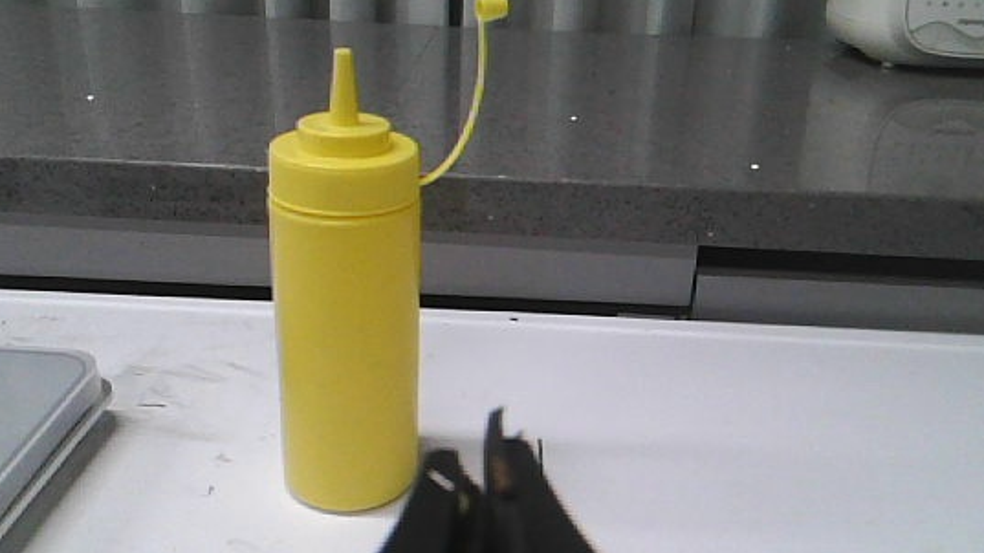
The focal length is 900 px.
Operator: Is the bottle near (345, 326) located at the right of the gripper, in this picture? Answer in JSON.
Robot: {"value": false}
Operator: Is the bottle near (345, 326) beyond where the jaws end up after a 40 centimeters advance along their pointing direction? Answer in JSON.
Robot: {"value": false}
